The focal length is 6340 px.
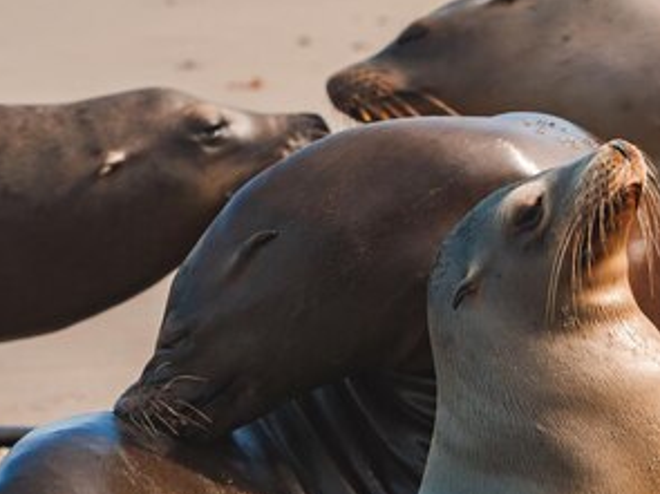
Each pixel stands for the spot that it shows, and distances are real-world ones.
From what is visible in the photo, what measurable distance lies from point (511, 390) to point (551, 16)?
676 centimetres

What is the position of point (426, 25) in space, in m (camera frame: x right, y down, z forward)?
(0.24, -0.55, 15.81)

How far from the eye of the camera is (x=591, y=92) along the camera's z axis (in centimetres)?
1485

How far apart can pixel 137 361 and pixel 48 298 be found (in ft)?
4.63

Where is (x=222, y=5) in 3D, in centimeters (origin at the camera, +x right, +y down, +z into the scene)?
(-48, -109, 2860)

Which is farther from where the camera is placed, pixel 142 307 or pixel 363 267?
pixel 142 307

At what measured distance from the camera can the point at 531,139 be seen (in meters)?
10.7

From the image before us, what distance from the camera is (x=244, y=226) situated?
427 inches

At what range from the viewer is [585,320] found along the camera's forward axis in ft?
28.8

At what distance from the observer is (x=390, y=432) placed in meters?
10.7

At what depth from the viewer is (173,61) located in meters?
25.5

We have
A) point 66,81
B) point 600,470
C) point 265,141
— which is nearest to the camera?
point 600,470

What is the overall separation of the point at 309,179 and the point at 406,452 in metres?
0.53

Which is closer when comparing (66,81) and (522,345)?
(522,345)

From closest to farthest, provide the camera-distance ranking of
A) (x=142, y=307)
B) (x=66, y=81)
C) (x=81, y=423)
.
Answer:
1. (x=81, y=423)
2. (x=142, y=307)
3. (x=66, y=81)

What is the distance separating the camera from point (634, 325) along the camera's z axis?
8808 mm

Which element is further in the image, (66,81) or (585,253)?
(66,81)

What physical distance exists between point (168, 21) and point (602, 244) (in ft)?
63.3

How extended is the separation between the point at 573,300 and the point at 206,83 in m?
15.2

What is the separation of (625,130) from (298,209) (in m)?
3.96

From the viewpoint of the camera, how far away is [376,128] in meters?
11.0

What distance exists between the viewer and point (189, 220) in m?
14.9

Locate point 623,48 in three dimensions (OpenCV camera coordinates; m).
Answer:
(0.69, -0.47, 14.97)
